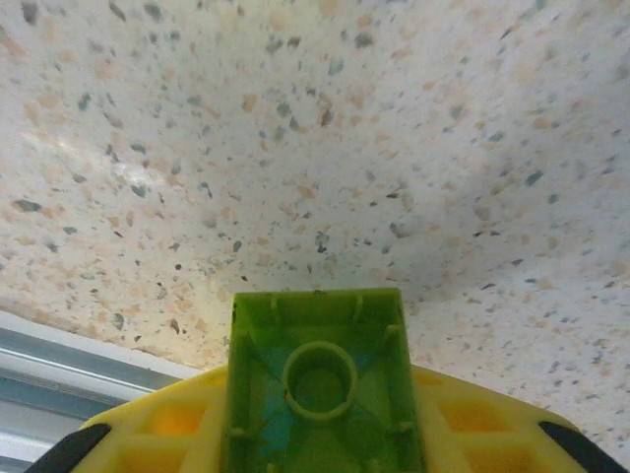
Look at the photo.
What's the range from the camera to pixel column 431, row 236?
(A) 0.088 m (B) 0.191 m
A
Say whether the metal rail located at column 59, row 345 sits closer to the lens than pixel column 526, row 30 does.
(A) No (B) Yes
A
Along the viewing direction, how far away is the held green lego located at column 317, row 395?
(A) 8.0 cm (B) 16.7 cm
A
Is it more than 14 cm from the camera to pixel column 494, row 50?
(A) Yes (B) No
B
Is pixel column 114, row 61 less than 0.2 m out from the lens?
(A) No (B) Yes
B
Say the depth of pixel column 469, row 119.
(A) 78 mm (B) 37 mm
A
